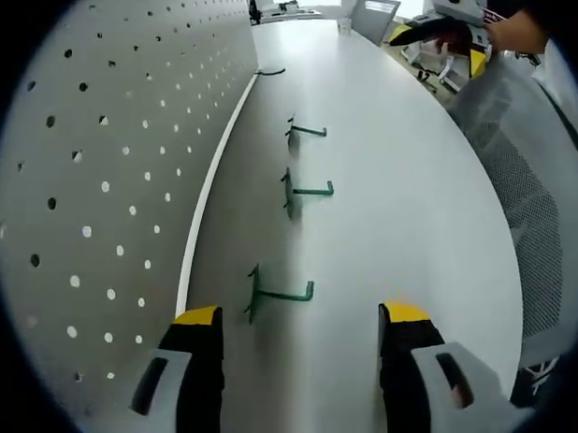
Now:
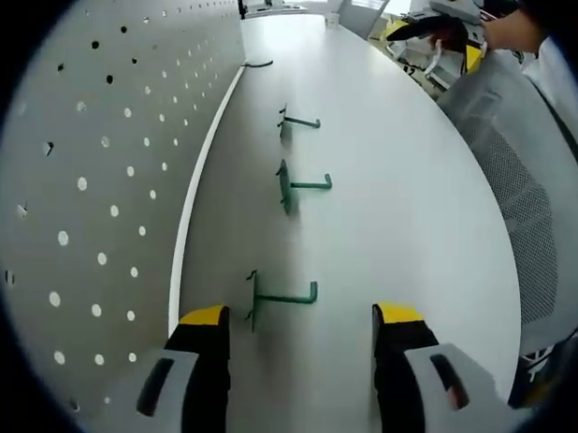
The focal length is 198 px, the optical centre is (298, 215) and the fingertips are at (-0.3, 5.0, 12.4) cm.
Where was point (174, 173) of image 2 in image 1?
[187, 178]
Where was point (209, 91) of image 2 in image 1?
[221, 100]
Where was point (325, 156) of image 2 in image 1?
[331, 163]
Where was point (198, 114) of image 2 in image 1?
[211, 123]
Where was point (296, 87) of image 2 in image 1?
[306, 95]
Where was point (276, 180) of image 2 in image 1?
[282, 186]
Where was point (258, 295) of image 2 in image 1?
[258, 291]
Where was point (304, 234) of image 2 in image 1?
[305, 236]
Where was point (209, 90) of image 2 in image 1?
[222, 99]
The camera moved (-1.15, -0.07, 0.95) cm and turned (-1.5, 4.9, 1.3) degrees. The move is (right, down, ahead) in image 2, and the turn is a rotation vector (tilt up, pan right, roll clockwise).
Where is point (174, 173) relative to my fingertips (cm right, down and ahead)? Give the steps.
Match in image 1: (187, 178)
Lens distortion: too large to triangulate
Estimated depth ≈ 13.0 cm
Right of the camera ≈ -9.7 cm
Down from the camera ≈ -3.3 cm
Offset = (right, down, depth) - fingertips = (-9.7, -3.3, 13.0) - (-0.3, 5.0, 12.4) = (-9.4, -8.3, 0.6) cm
Is that point where the fingertips would close? no
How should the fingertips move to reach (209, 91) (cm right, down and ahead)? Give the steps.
Match in image 1: (221, 100)
Lens distortion: too large to triangulate
Estimated depth ≈ 17.5 cm
Right of the camera ≈ -10.2 cm
Down from the camera ≈ -14.1 cm
Offset = (right, down, depth) - fingertips = (-10.2, -14.1, 17.5) - (-0.3, 5.0, 12.4) = (-9.9, -19.1, 5.1) cm
Is that point where the fingertips would close? no
